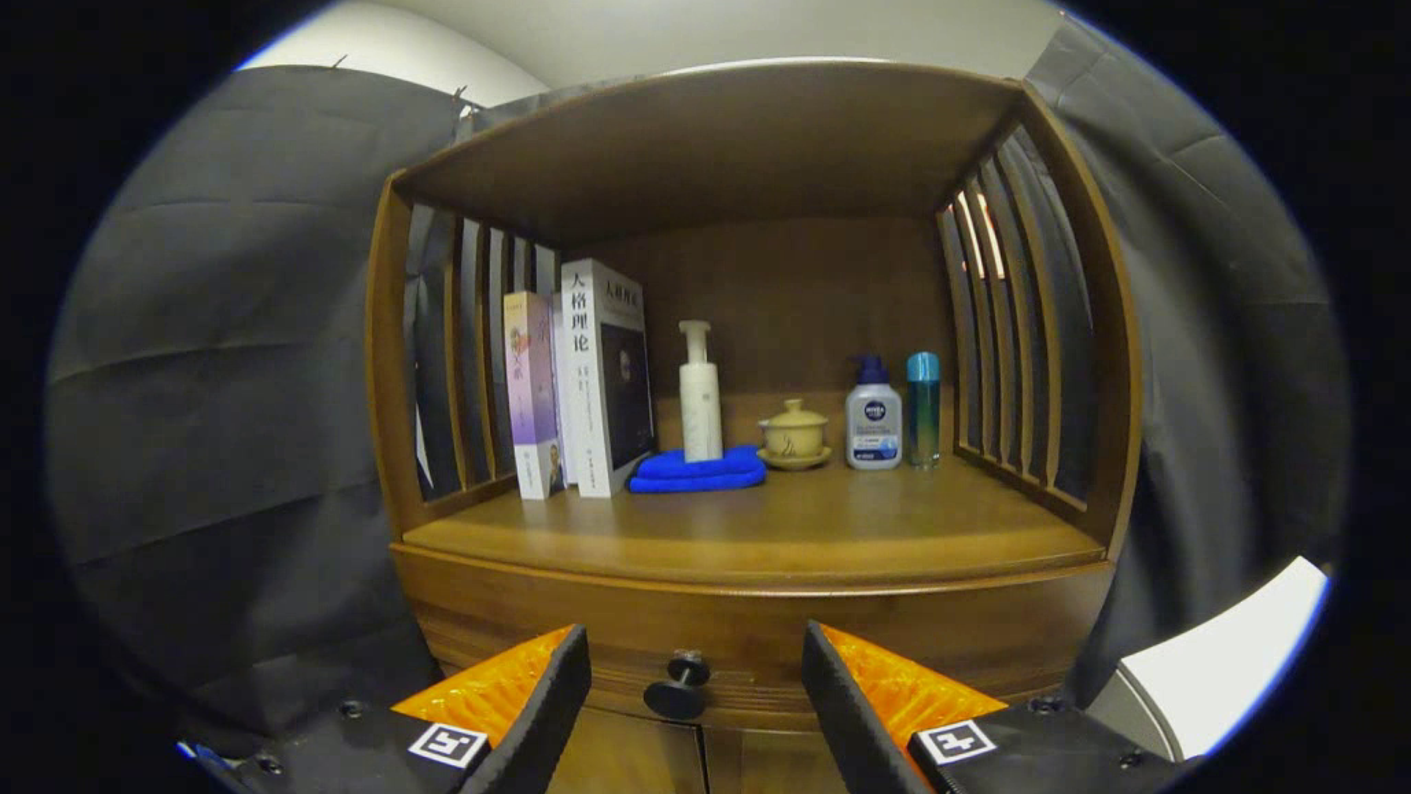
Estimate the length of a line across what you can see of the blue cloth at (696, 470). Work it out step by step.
Real size ≈ 13.1 cm
Edges: (633, 475), (763, 465)
Size in pixels = sqrt((763 - 633)^2 + (475 - 465)^2) = 130 px
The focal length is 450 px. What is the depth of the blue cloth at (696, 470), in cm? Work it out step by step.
Depth = focal length * real size / size in pixels = 450 * 13.1 / 130 = 45.3 cm
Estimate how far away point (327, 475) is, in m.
0.688
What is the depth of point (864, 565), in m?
0.249
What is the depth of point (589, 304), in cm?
40.9
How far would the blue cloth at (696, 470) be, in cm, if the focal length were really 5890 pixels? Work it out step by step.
Depth = focal length * real size / size in pixels = 5890 * 13.1 / 130 = 593.5 cm
